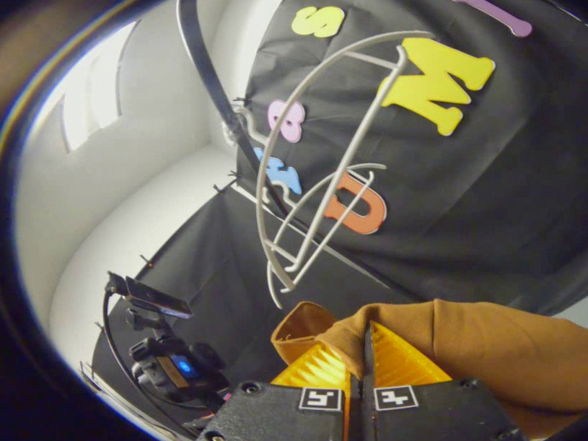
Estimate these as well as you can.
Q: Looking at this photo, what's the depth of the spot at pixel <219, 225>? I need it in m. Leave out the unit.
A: 1.363
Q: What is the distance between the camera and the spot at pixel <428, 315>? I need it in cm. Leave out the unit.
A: 12.7
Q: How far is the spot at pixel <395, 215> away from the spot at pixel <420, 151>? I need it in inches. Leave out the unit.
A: 12.4
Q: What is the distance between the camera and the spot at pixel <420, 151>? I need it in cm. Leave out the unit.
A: 65.4
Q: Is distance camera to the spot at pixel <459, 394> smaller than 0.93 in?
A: Nope
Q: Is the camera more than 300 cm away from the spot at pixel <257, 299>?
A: Nope
